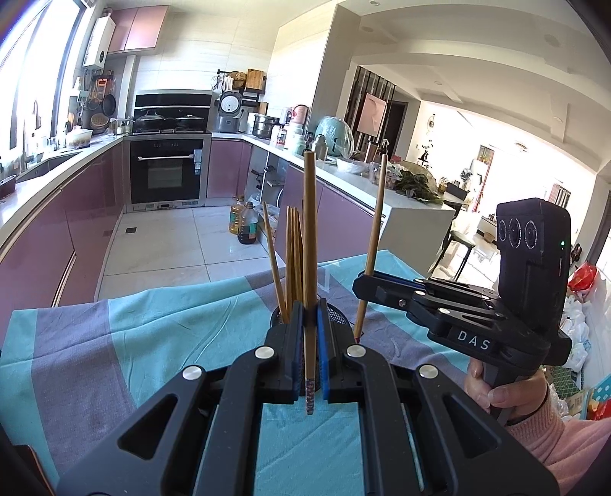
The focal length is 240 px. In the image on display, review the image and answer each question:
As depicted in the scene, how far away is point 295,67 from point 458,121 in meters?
4.25

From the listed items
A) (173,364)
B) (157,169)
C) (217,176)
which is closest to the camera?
(173,364)

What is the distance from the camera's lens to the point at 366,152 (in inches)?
51.87

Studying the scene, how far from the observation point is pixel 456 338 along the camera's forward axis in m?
0.10

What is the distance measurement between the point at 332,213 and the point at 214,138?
61.32 inches

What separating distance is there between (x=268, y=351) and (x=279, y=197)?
163.5 cm

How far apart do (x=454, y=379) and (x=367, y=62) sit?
3547 millimetres

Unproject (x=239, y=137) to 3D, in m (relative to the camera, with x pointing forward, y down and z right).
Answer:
(1.971, -1.023, -0.646)

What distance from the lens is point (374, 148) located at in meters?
1.29

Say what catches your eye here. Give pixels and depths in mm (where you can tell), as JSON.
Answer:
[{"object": "black mesh holder", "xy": [340, 317]}, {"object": "wooden chopstick", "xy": [309, 236], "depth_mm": 114}]

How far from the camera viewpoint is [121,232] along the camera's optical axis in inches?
59.23

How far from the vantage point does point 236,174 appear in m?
2.22

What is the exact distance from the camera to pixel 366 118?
3.14 m

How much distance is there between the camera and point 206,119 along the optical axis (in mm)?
1991

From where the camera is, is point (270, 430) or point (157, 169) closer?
point (270, 430)

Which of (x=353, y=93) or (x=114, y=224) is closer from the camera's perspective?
(x=114, y=224)

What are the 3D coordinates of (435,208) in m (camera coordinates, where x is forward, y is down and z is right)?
(0.916, -0.167, 0.554)

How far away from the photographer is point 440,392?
0.05 meters
